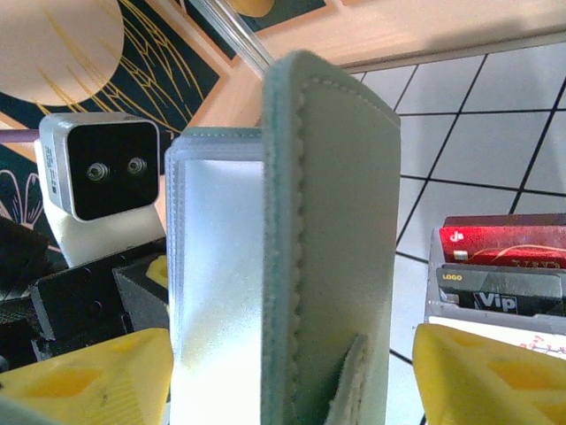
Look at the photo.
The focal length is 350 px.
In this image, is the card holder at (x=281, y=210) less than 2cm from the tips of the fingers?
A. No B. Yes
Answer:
A. No
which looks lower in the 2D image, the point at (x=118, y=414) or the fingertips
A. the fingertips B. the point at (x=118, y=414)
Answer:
B. the point at (x=118, y=414)
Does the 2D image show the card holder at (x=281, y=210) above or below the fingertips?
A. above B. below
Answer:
A. above
